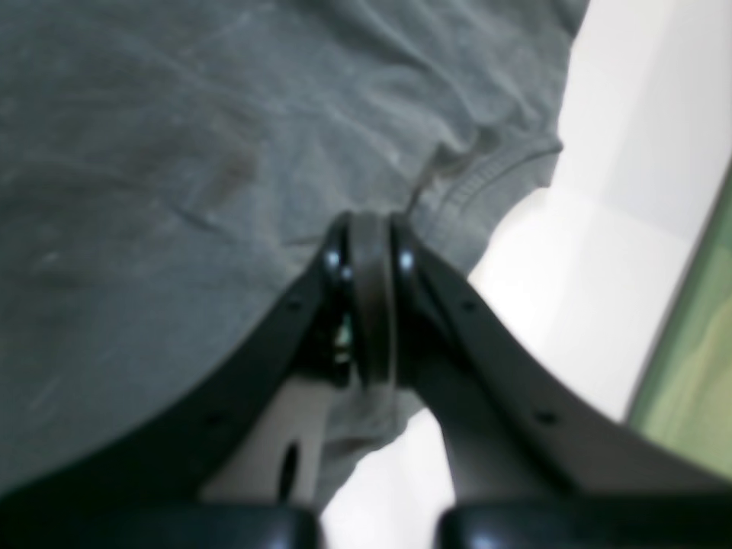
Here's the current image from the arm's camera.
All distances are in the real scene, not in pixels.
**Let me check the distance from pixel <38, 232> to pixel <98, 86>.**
About 2.0 inches.

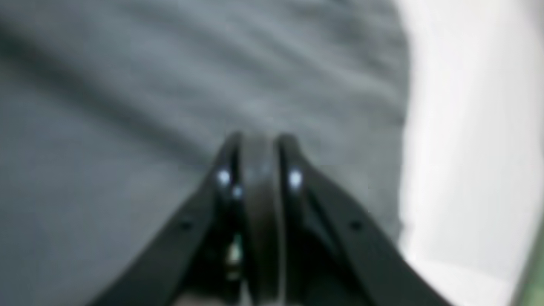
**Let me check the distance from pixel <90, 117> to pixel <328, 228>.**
About 5.7 inches.

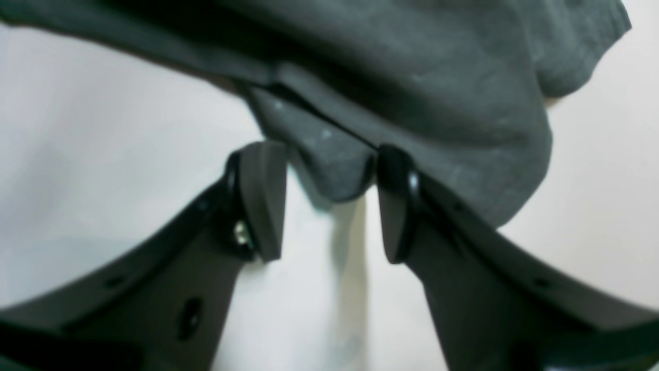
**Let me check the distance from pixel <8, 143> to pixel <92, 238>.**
About 1.7 inches.

